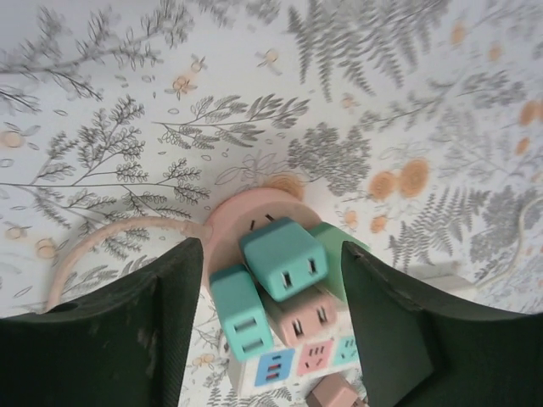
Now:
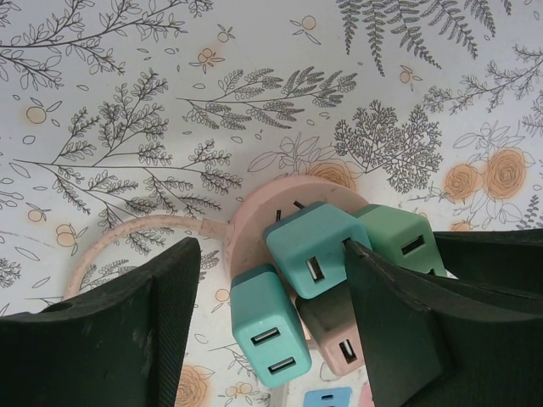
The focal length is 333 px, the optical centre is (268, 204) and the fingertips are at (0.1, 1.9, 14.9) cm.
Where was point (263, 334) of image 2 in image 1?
[243, 323]
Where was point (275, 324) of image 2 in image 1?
[253, 315]
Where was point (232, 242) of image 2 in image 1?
[210, 242]
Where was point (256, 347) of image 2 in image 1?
[237, 333]
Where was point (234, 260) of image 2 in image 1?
[213, 259]
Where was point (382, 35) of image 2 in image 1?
[331, 67]
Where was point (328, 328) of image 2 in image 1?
[284, 310]
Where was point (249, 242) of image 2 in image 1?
[226, 245]
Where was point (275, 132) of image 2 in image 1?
[239, 150]
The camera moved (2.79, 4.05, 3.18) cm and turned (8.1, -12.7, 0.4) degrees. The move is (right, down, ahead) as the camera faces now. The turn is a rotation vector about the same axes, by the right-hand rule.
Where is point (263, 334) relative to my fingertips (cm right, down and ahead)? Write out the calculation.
Same point in image 1: (243, 323)
Lens distortion: small
Without the rotation = (243, 323) rotated by (-8.1, 12.7, -0.4) degrees = (319, 381)
Disparity in x = 319 - 263 = 56 px
Pixels from centre = 319 - 268 = 51 px
Depth = (focal length · move right - pixels from centre · move ahead) / disparity = (333 · 2.79 - 51 · 3.18) / 56 = (929.07 - 162.18) / 56 = 766.89 / 56 = 13.7 cm
Right of the camera = (x - centre x) · depth / focal length = (263 - 268) · 13.7 / 333 = -0.2 cm
Down from the camera = (y - centre y) · depth / focal length = (334 - 204) · 13.7 / 333 = 5.3 cm
From the fingertips = (right, down, depth) - fingertips = (-0.2, 5.3, 13.7) - (0.1, 1.9, 14.9) = (-0.3, 3.4, -1.2) cm
Is that point where the fingertips would close? maybe
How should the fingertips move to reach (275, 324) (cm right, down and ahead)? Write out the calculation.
Same point in image 1: (253, 315)
Lens distortion: small
Without the rotation = (253, 315) rotated by (-8.1, 12.7, -0.4) degrees = (330, 373)
Disparity in x = 330 - 275 = 55 px
Pixels from centre = 330 - 268 = 62 px
Depth = (focal length · move right - pixels from centre · move ahead) / disparity = (333 · 2.79 - 62 · 3.18) / 55 = (929.07 - 197.16) / 55 = 731.91 / 55 = 13.3 cm
Right of the camera = (x - centre x) · depth / focal length = (275 - 268) · 13.3 / 333 = 0.3 cm
Down from the camera = (y - centre y) · depth / focal length = (324 - 204) · 13.3 / 333 = 4.8 cm
From the fingertips = (right, down, depth) - fingertips = (0.3, 4.8, 13.3) - (0.1, 1.9, 14.9) = (0.2, 2.9, -1.6) cm
Is that point where the fingertips would close? maybe
